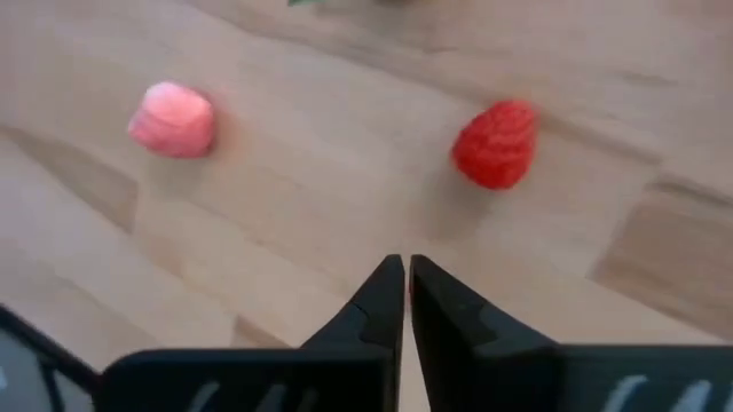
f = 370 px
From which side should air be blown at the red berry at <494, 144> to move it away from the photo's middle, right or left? Left
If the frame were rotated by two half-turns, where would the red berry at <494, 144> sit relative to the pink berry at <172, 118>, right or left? Right
